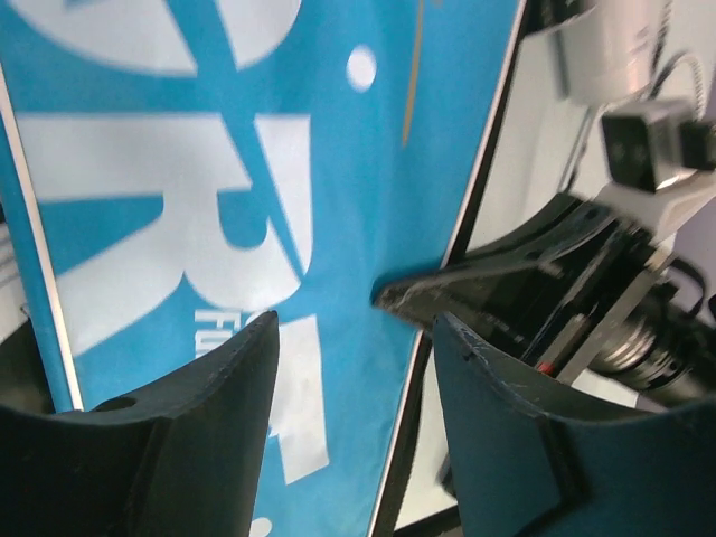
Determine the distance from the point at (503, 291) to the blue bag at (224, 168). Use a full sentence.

The 3D distance between the point at (503, 291) and the blue bag at (224, 168) comes to 150 millimeters.

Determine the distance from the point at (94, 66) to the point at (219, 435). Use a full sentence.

The 3D distance between the point at (94, 66) and the point at (219, 435) comes to 152 millimeters.

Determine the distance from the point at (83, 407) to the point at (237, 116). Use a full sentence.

The 3D distance between the point at (83, 407) and the point at (237, 116) comes to 140 millimeters.

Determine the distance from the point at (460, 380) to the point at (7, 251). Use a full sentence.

The 3D distance between the point at (460, 380) and the point at (7, 251) comes to 167 millimeters.

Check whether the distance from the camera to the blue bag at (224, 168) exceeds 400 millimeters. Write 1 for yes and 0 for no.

0

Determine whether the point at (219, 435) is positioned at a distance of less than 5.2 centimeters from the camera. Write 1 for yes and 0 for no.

0

